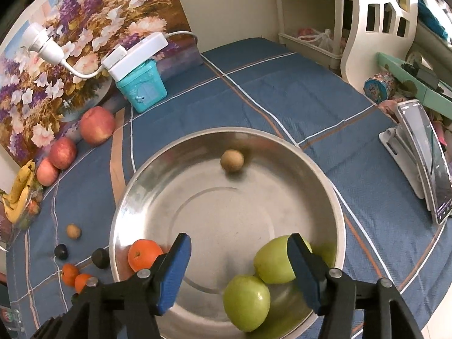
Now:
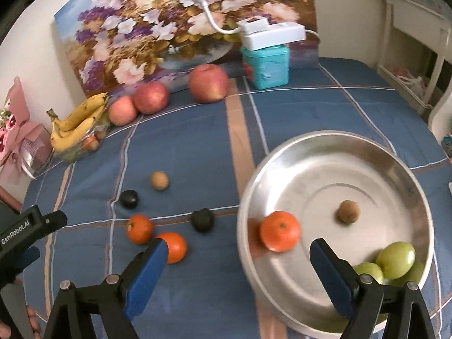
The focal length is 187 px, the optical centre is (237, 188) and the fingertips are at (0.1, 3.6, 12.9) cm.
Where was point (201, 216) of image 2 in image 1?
[96, 256]
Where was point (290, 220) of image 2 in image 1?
[145, 246]
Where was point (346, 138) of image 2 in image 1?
[201, 138]
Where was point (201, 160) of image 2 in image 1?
[95, 204]
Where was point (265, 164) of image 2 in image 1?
[122, 198]
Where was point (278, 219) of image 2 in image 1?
[135, 248]
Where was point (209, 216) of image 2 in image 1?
[102, 254]
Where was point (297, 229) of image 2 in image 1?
[157, 252]
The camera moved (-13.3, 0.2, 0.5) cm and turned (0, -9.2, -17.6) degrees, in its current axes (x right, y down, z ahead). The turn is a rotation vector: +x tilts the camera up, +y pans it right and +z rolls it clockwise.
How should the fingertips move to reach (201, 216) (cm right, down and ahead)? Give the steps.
Match in image 1: (96, 256)
Lens distortion: too large to triangulate
Depth ≈ 20.7 cm
Right of the camera ≈ -4.1 cm
Down from the camera ≈ 3.2 cm
Offset = (right, down, depth) - fingertips = (-4.1, 3.2, 20.7) - (0.1, 3.6, 12.9) = (-4.2, -0.4, 7.8) cm
Is that point where the fingertips would close? no
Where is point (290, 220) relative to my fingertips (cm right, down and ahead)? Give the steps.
Match in image 1: (145, 246)
Lens distortion: too large to triangulate
Depth ≈ 17.6 cm
Right of the camera ≈ 5.2 cm
Down from the camera ≈ 3.1 cm
Offset = (right, down, depth) - fingertips = (5.2, 3.1, 17.6) - (0.1, 3.6, 12.9) = (5.1, -0.5, 4.7) cm
Is that point where the fingertips would close? no
